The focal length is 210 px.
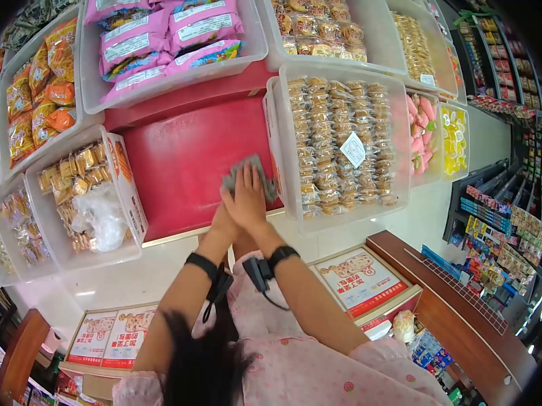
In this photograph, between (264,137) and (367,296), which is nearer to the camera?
(264,137)

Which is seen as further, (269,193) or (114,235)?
(269,193)

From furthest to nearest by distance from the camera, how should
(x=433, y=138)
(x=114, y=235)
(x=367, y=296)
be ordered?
(x=367, y=296), (x=433, y=138), (x=114, y=235)

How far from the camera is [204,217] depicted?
1.704 feet

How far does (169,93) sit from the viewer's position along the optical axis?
33.7 centimetres

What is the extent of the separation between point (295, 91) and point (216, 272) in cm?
35.1

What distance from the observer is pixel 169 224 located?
49.5 centimetres

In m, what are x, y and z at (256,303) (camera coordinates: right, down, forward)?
(-0.028, 0.209, 0.400)

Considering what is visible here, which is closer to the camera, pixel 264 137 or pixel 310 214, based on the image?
pixel 310 214

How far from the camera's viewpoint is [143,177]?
1.498 feet

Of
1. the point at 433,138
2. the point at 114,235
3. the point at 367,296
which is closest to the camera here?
the point at 114,235

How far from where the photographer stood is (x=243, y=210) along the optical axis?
0.435m

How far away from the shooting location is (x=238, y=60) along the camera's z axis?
0.244 meters

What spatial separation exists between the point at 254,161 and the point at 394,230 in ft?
5.203

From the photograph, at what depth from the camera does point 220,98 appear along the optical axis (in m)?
0.453

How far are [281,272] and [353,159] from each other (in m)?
0.260

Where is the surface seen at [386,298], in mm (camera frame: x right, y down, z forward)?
(709, 557, 1020)

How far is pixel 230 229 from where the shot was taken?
1.358ft

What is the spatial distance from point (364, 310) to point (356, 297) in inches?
4.90

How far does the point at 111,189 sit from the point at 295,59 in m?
0.436

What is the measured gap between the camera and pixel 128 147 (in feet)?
1.425

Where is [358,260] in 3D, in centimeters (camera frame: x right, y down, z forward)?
(65.7, 41.6, 142.1)

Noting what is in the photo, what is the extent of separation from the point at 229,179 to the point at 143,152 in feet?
0.775
